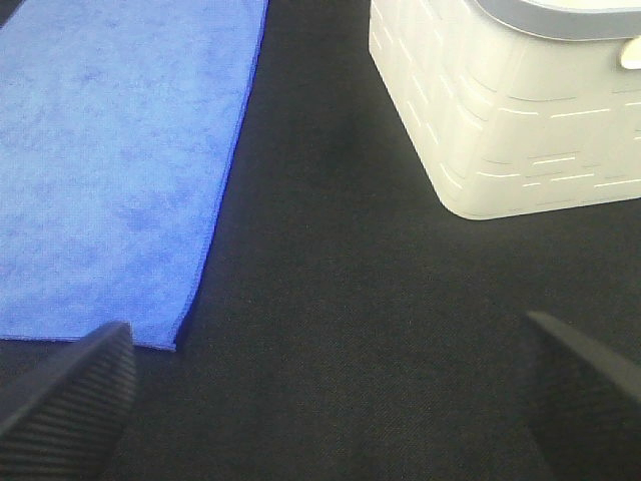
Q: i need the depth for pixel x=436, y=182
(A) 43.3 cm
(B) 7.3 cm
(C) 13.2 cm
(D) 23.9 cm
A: A
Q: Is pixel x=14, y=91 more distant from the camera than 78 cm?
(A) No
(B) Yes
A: A
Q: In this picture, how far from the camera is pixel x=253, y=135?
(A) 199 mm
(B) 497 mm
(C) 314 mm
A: B
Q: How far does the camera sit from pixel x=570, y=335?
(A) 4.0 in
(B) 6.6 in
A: A
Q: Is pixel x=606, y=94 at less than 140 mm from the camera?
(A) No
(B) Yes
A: A
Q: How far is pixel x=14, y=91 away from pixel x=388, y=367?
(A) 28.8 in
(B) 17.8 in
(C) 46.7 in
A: B
